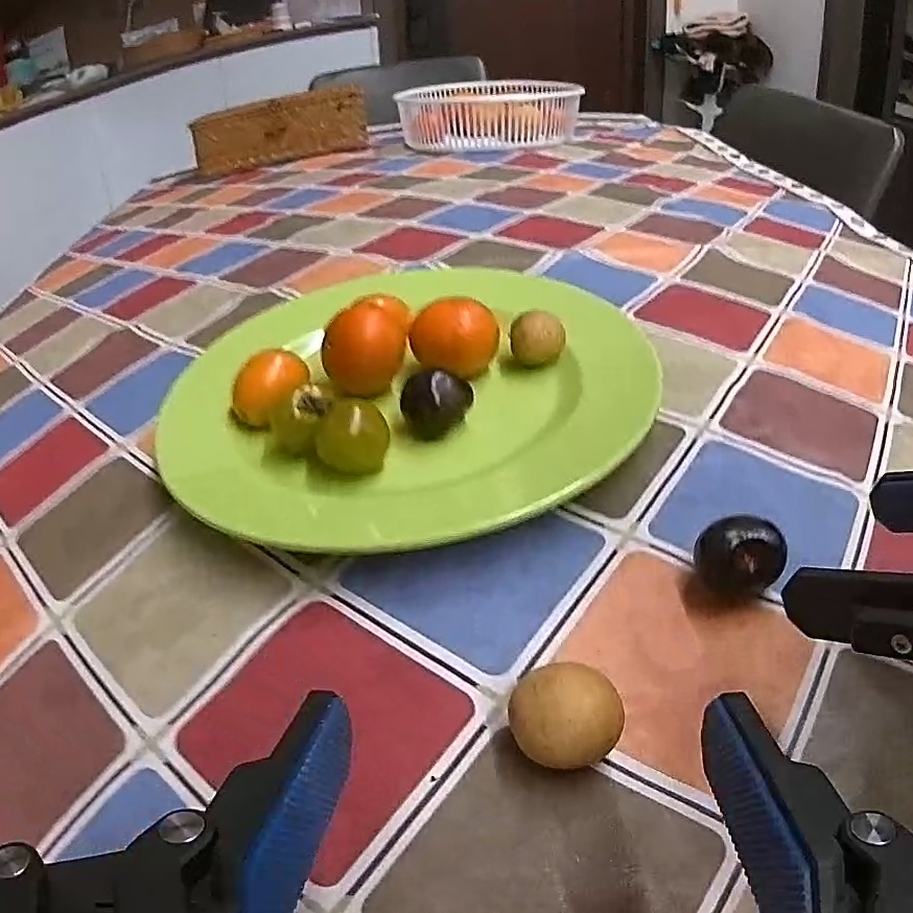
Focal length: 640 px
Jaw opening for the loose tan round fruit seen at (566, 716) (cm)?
2.8

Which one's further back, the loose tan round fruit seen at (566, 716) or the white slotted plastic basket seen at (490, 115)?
white slotted plastic basket

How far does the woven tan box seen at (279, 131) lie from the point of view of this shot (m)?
0.722

